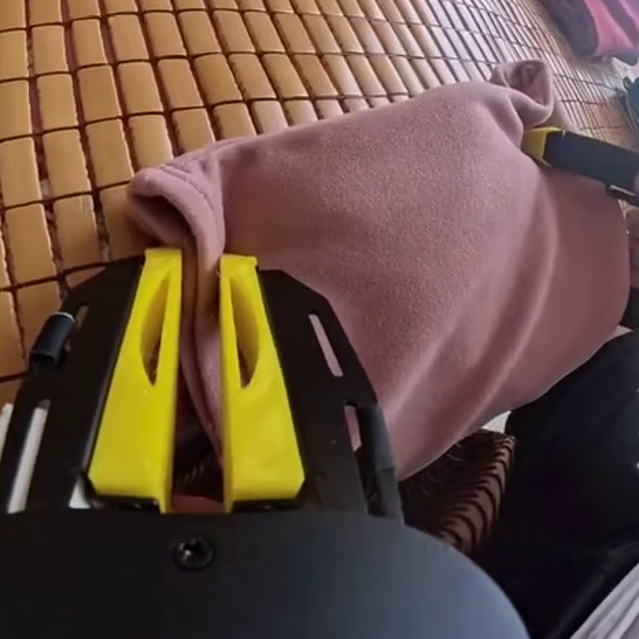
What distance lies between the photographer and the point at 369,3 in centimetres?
25.8

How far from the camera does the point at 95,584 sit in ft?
0.137

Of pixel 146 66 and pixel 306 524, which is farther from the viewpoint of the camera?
pixel 146 66

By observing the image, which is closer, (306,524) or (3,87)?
(306,524)

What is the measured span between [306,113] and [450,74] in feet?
0.560

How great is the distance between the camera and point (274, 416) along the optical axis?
7.7cm

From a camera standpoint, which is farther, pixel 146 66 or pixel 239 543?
pixel 146 66

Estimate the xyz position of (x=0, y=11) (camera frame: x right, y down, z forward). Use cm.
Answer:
(-17.6, -17.7, 12.0)

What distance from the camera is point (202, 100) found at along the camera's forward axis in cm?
18.2

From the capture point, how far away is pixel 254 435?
73 millimetres

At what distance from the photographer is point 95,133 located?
0.152 meters

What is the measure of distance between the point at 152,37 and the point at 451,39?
0.286 meters

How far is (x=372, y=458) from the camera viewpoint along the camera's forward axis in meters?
0.076

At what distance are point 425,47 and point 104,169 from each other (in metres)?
0.289

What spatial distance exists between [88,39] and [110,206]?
10.9cm

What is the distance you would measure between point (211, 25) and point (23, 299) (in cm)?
19.9

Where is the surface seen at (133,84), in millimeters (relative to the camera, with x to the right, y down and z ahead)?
(-94, -125, 161)

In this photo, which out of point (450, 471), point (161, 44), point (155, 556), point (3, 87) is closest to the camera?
point (155, 556)

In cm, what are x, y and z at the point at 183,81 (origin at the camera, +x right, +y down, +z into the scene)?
(-7.0, -13.0, 17.5)

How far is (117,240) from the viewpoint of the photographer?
0.156 m

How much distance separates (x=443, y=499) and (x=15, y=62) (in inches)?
16.38

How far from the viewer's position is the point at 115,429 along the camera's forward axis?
6.5cm

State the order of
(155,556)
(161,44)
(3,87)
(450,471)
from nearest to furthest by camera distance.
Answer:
(155,556), (3,87), (161,44), (450,471)
